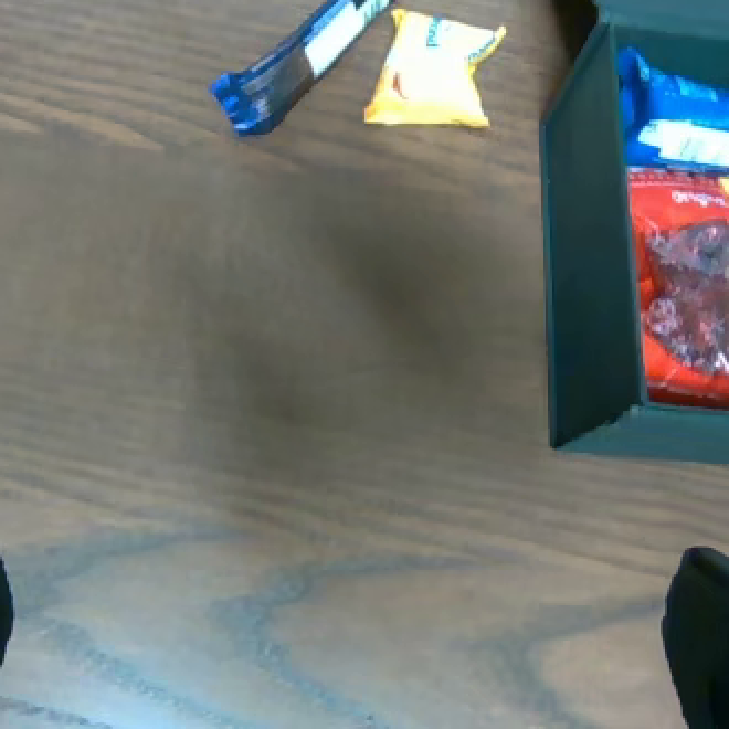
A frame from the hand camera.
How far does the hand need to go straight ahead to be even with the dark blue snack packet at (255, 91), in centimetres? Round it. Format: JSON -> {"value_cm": 30}
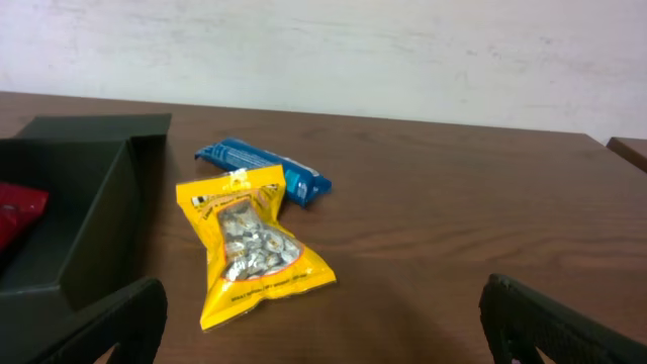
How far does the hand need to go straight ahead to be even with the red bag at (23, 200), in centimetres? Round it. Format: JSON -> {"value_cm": 21}
